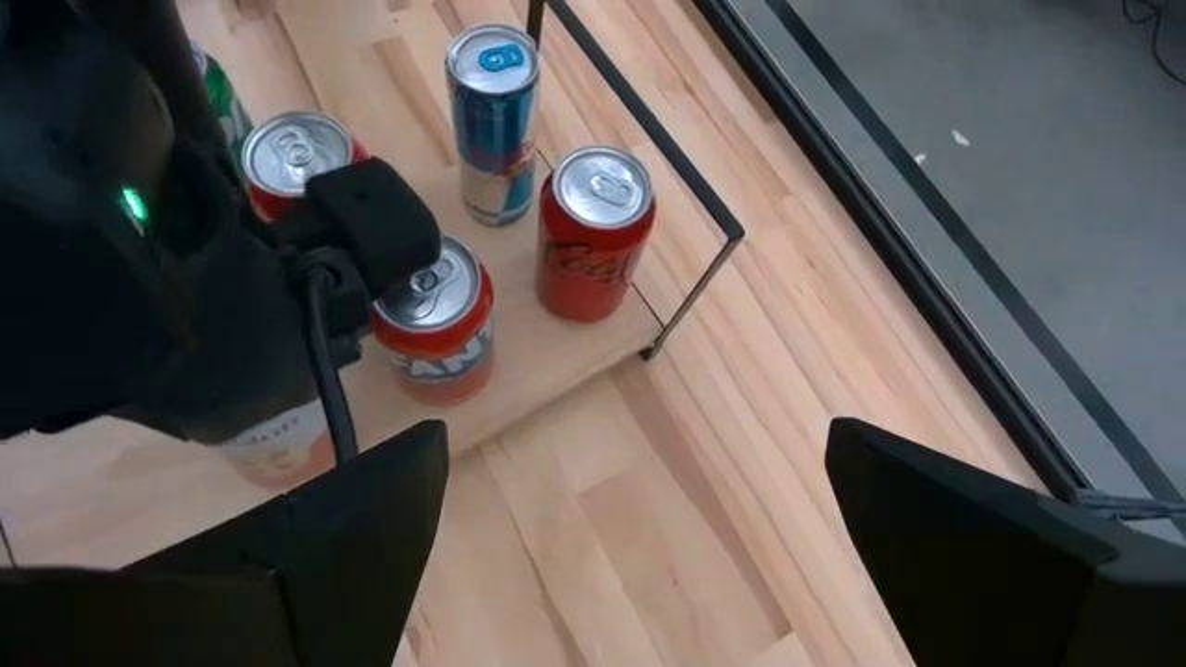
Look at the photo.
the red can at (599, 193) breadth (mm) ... 62
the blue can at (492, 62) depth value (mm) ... 336
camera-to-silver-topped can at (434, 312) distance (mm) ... 290
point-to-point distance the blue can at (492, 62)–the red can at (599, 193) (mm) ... 98
